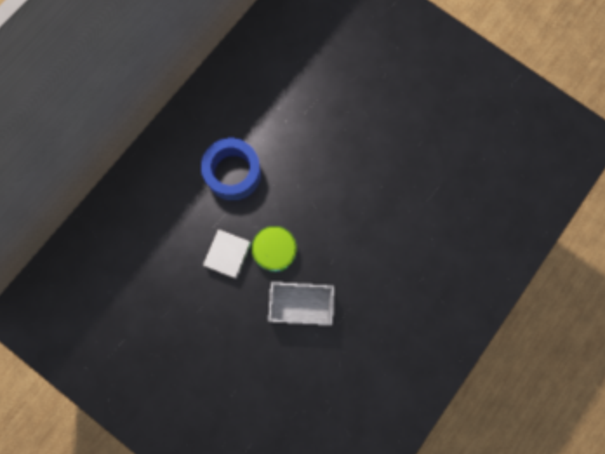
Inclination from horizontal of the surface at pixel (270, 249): 0°
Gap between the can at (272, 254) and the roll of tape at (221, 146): 8 cm
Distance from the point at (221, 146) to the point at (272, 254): 23 cm
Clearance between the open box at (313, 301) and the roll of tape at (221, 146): 18 cm
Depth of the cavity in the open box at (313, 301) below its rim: 5 cm
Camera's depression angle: 79°
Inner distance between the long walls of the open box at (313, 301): 6 cm
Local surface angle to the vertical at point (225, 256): 90°
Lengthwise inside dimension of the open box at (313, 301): 11 cm
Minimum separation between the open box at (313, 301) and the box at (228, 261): 7 cm
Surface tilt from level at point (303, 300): 0°
